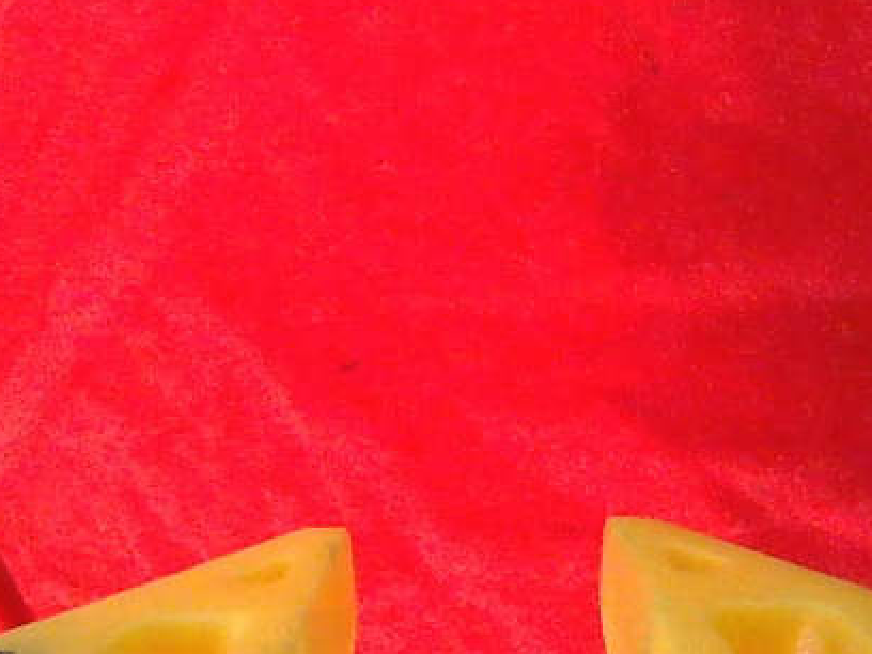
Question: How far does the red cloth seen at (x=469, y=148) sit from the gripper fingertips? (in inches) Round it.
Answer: around 3 in

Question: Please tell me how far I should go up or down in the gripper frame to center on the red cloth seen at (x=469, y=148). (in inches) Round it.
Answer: up by 1 in

